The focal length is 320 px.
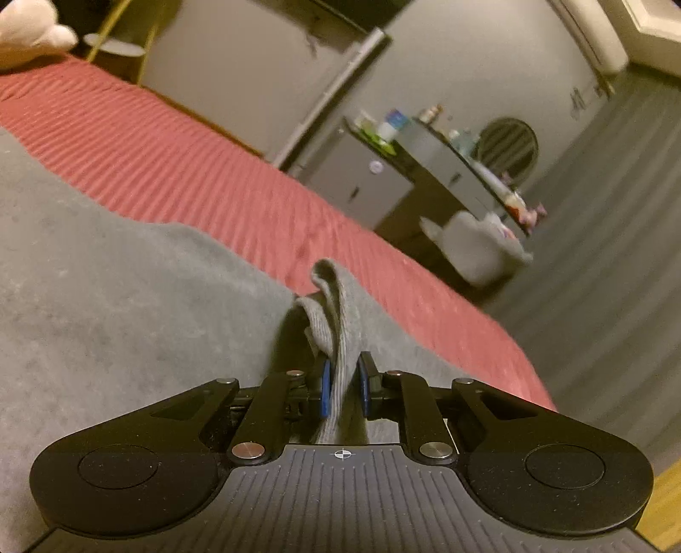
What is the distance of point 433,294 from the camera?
0.539m

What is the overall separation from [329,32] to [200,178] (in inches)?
62.54

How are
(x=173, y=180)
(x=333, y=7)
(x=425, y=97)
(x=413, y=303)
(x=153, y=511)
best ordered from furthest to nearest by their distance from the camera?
(x=425, y=97), (x=333, y=7), (x=413, y=303), (x=173, y=180), (x=153, y=511)

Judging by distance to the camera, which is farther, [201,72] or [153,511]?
[201,72]

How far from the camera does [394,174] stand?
1.409 meters

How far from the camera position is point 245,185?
377mm

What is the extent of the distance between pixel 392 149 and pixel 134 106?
135.6 centimetres

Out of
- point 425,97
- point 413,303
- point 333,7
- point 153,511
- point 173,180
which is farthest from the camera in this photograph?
point 425,97

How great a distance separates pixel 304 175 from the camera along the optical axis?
145.6 centimetres

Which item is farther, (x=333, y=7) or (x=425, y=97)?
(x=425, y=97)

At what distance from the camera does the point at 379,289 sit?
0.417 m

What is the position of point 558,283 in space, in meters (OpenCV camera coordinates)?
(1.077, 0.015, 1.350)

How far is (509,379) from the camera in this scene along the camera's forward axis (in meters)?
0.514

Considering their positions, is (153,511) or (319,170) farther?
(319,170)

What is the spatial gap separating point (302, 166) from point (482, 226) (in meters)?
0.901

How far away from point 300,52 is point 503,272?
157.0 cm

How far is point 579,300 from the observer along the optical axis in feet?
3.950

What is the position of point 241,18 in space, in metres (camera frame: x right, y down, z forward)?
(-0.552, -1.406, 1.216)

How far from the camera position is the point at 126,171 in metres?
0.241

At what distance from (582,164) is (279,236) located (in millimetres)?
2031

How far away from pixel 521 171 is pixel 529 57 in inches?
30.32

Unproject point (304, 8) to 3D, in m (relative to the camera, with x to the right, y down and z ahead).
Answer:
(-0.214, -1.449, 1.234)

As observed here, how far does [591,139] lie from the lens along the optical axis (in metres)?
1.460
